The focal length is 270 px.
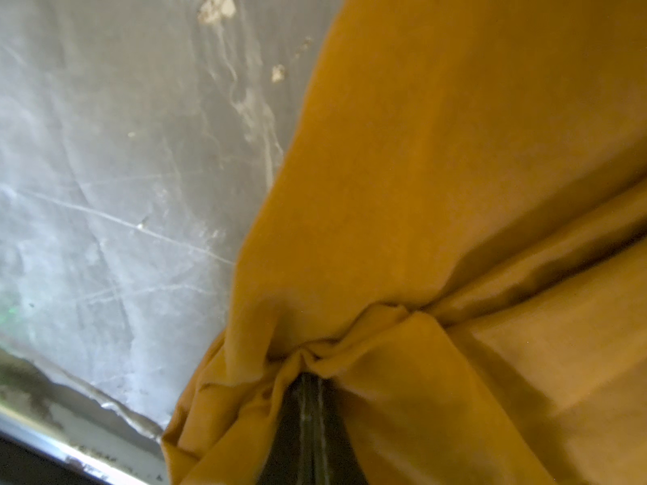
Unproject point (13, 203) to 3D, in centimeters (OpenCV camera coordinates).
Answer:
(-8.1, -1.0, 6.5)

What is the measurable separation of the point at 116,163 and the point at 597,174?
0.120 meters

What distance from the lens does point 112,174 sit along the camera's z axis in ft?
0.215

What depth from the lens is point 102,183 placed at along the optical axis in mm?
66

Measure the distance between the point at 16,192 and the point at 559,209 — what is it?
140 mm

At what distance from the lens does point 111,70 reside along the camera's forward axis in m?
0.058

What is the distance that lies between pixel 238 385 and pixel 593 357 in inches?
3.89

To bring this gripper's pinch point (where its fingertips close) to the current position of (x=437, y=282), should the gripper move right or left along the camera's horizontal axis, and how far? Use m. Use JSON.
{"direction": "right", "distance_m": 0.037}

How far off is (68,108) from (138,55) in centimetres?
2.1

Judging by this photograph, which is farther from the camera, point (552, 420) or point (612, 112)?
point (552, 420)

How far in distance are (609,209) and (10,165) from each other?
15.0 centimetres

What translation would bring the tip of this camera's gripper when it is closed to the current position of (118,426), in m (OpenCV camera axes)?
(-0.071, 0.016, 0.002)

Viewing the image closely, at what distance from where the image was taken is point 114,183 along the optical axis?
66 mm

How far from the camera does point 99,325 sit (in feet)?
0.257

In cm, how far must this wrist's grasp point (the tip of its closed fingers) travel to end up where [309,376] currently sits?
2.1

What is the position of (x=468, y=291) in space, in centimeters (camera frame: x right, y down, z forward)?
(3.9, 1.2, 7.7)

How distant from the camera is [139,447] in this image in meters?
0.102

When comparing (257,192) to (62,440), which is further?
(62,440)

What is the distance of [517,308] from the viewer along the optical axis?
0.078 meters

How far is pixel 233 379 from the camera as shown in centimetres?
7.5

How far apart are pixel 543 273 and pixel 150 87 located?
0.109 m

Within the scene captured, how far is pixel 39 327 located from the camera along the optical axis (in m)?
0.077

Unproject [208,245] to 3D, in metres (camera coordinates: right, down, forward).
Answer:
(-0.032, 0.001, 0.074)

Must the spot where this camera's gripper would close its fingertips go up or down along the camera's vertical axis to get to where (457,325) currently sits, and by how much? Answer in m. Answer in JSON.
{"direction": "up", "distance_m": 0.026}
